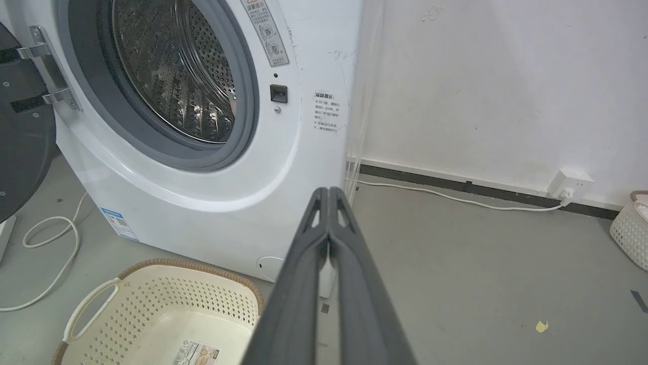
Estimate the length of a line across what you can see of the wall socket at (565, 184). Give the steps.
True size ≈ 11.0 cm
Opposite edges: (552, 181), (588, 190)
Apparent size = sqrt((588 - 552)^2 + (190 - 181)^2) = 37 px
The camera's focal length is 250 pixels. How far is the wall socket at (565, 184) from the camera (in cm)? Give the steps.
Depth = focal length * true size / apparent size = 250 * 11.0 / 37 = 74.3 cm
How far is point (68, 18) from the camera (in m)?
0.338
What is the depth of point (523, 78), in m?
0.658
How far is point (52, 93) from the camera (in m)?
0.408
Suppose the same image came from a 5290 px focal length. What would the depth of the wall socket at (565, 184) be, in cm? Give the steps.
Depth = focal length * true size / apparent size = 5290 * 11.0 / 37 = 1572.7 cm
